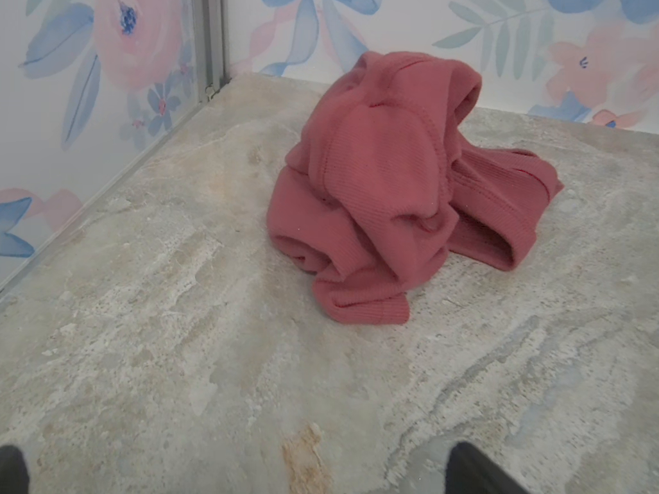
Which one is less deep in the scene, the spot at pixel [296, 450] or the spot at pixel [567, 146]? spot at pixel [296, 450]
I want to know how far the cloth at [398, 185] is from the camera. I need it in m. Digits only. 0.221
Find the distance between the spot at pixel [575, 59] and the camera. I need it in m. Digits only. 0.466
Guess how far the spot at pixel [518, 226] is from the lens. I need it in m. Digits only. 0.294
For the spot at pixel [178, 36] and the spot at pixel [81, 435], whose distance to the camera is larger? spot at pixel [178, 36]
